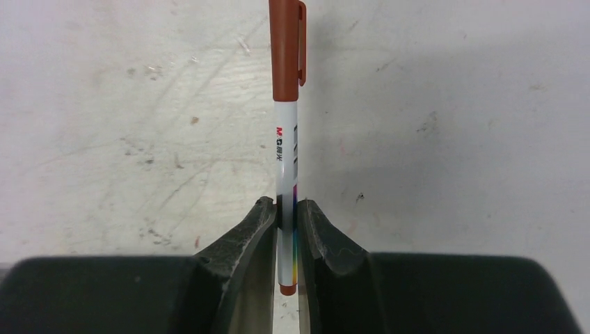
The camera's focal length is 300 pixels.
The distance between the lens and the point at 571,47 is 14.6 cm.
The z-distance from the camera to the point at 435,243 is 17.9 cm.
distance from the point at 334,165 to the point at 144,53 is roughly 12.5 cm
